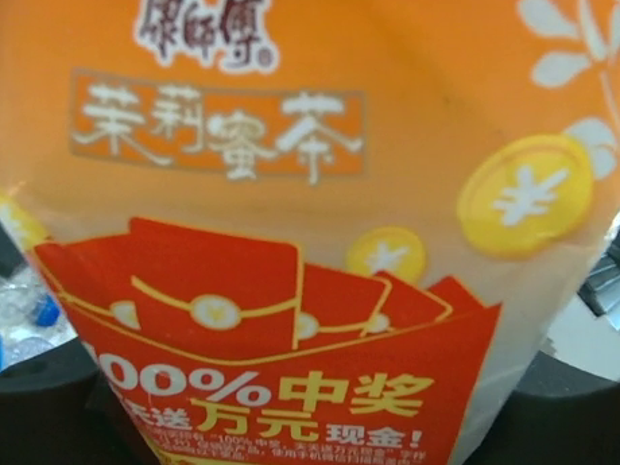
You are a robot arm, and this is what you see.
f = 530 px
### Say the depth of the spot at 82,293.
58 mm

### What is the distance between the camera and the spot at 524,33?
48 mm

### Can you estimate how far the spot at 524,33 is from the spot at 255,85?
26 mm

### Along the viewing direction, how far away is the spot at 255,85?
49 mm

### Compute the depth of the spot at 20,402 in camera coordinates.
46 mm

